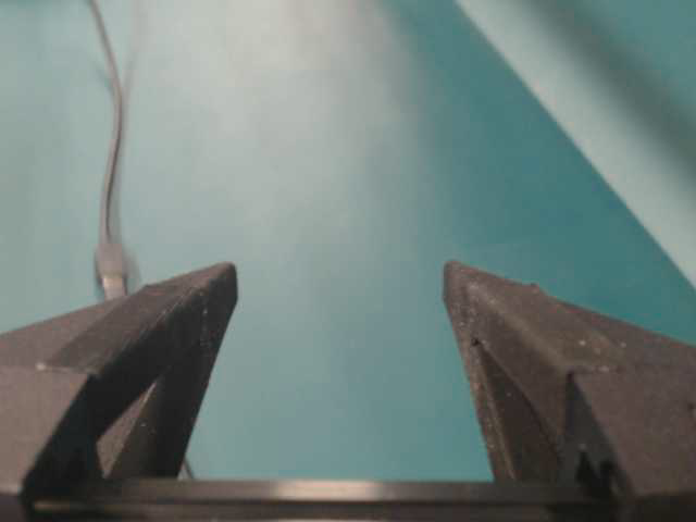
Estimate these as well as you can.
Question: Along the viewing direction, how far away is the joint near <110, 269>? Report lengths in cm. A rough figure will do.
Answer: 43

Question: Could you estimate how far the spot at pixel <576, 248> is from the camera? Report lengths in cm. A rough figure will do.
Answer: 49

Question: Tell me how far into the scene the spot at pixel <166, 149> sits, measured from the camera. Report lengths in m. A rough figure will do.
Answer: 0.52

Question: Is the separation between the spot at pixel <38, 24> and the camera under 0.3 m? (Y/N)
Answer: N

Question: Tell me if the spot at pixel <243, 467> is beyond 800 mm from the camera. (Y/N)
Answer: N

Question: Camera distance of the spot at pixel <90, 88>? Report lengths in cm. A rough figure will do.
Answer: 56

